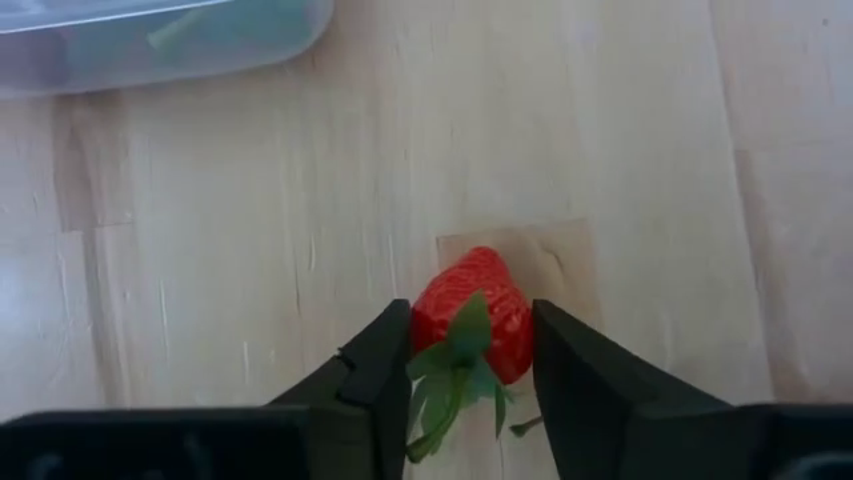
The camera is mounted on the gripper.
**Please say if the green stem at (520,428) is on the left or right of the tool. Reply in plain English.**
To line up with the green stem at (520,428), the gripper must shift right.

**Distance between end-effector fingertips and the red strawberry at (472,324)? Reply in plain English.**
From the fingertips, the distance to the red strawberry at (472,324) comes to 0.015 m.

